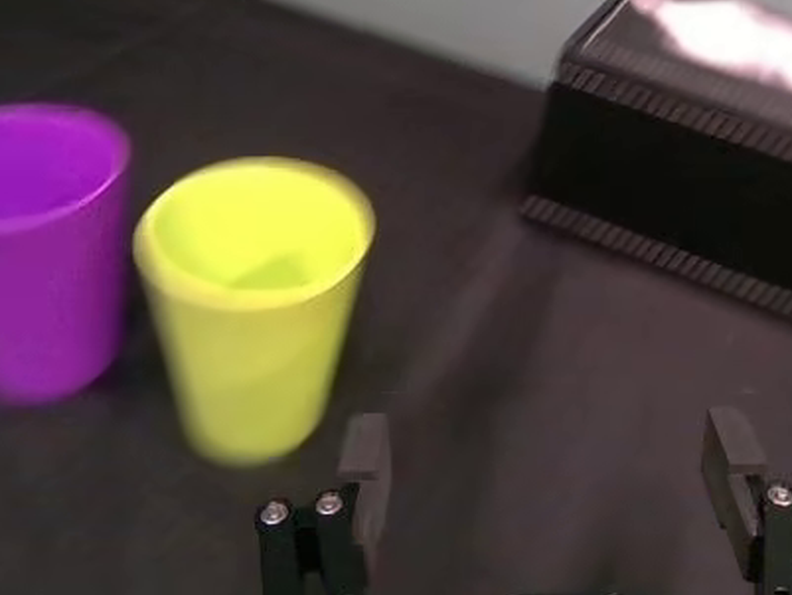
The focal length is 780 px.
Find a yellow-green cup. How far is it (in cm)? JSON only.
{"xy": [249, 250], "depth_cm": 26.2}
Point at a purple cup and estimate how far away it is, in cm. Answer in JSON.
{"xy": [0, 202], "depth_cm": 26.4}
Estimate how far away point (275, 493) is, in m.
0.249
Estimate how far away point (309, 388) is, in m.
0.243
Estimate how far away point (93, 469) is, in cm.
24.4
